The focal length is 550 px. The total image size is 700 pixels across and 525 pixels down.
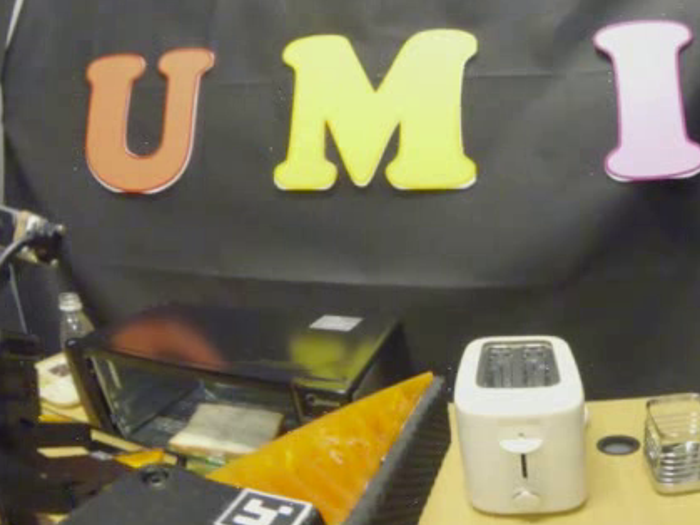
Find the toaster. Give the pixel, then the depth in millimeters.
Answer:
(520,420), 470 millimeters

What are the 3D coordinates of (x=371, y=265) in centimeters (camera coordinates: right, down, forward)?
(3.7, 0.5, 92.9)

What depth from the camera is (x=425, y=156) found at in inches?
34.55

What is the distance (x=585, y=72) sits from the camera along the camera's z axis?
0.761 m

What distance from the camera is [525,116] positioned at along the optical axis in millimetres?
808

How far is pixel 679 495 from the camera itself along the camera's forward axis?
48.3 centimetres

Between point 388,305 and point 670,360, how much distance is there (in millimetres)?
503

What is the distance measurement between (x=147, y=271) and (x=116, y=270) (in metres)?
0.073

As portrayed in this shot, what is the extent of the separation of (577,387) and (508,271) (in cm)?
38.3

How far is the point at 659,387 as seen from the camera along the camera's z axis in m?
0.811

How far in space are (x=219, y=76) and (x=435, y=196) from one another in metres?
0.482

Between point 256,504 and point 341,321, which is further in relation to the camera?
point 341,321

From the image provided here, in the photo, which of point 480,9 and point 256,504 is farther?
point 480,9

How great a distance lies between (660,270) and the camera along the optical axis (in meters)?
0.776

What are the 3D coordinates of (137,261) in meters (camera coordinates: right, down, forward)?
(-0.428, 0.016, 1.010)

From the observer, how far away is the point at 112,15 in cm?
95.9

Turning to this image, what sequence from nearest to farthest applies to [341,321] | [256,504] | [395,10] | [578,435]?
[256,504] < [578,435] < [341,321] < [395,10]

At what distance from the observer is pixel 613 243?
0.793 m
